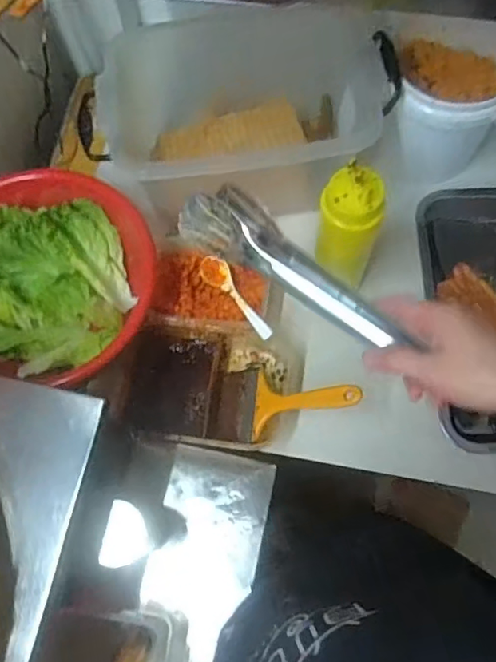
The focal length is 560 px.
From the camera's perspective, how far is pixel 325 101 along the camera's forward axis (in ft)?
2.708

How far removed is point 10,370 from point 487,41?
728mm

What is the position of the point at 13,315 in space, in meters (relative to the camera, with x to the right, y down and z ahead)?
(-0.300, -0.020, 0.720)

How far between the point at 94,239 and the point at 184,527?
381 mm

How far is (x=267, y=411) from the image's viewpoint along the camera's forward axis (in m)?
0.646

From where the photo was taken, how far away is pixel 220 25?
0.821m

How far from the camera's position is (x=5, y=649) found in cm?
45.1

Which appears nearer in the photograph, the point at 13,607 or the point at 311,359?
the point at 13,607

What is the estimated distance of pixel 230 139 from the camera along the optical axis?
78.2 cm

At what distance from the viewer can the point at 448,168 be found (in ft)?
2.572

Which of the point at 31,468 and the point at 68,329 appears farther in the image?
the point at 68,329

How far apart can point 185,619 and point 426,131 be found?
0.662 metres

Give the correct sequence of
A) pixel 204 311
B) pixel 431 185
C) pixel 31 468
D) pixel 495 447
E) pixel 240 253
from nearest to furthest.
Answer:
pixel 240 253
pixel 31 468
pixel 495 447
pixel 204 311
pixel 431 185

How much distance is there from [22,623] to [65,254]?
42.5 centimetres

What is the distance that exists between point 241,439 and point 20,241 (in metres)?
0.376

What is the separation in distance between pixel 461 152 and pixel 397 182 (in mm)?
91

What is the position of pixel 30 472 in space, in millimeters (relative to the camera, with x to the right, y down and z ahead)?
(-196, 128, 499)

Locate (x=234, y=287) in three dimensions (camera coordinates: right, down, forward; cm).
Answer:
(-1.7, -5.5, 72.2)

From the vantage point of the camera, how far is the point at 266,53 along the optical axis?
0.822 metres

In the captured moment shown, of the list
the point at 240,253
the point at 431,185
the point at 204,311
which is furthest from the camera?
the point at 431,185

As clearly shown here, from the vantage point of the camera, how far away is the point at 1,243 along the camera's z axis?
70.5 centimetres

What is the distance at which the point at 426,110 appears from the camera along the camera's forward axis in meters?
0.704

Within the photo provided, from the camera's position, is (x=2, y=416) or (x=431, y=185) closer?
(x=2, y=416)
